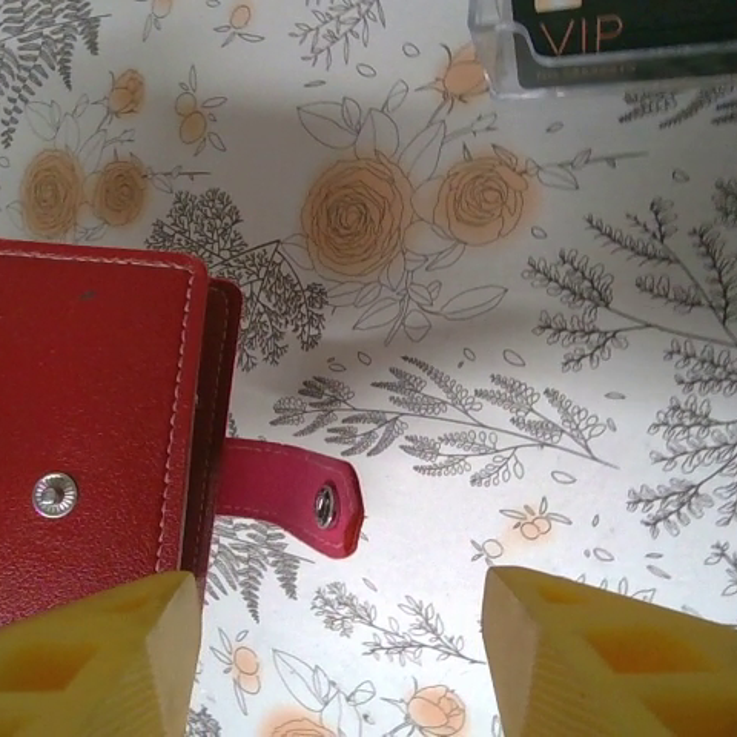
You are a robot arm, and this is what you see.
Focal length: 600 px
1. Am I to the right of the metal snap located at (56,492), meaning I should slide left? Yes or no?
Yes
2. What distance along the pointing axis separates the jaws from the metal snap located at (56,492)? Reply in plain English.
Estimated 2.9 cm.
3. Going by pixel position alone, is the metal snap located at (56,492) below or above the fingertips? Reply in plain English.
In the shot, the metal snap located at (56,492) is above the fingertips.
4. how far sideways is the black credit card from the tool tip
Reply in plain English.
Close to 6.6 cm to the right.
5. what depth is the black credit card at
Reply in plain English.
Estimated at 14.9 cm.
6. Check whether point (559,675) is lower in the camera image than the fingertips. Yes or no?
Yes.
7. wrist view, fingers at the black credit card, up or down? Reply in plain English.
Up, in the image.
